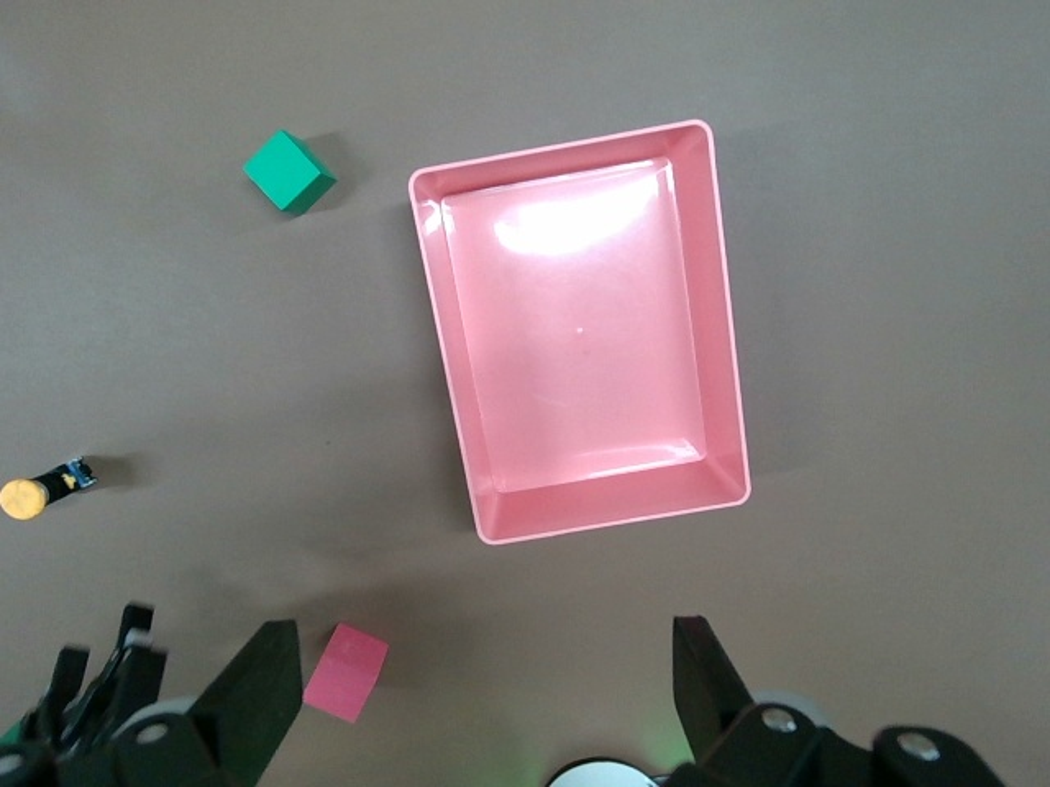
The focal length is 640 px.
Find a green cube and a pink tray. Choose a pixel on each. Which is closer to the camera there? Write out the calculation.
Green cube: at (286, 168), depth ≈ 53.9 cm
Pink tray: at (575, 258), depth ≈ 60.2 cm
Depths: 53.9 < 60.2
Closer to the camera: green cube
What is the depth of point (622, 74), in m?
0.57
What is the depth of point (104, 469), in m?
0.65
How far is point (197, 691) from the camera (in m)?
0.70
